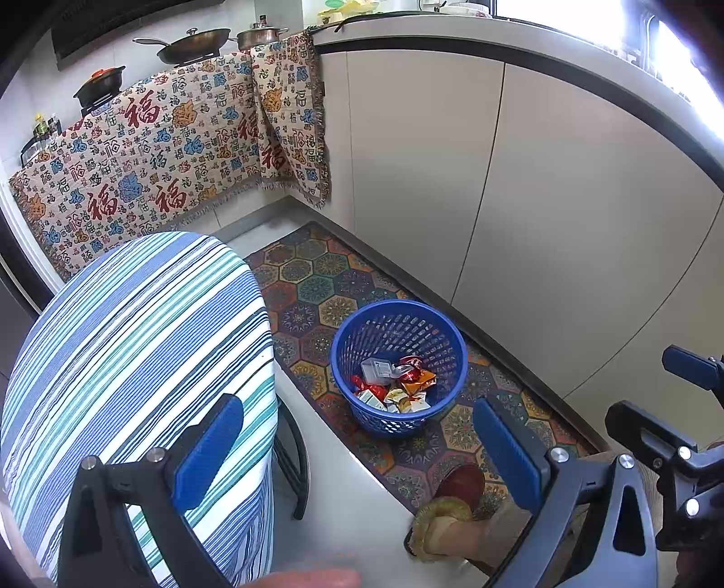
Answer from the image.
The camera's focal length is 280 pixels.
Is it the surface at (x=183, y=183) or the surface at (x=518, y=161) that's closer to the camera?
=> The surface at (x=518, y=161)
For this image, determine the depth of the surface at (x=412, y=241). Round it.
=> About 74 cm
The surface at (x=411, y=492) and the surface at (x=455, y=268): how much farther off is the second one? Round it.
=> About 16 cm
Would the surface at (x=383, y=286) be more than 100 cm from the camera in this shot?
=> No
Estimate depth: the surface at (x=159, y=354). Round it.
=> About 25 cm
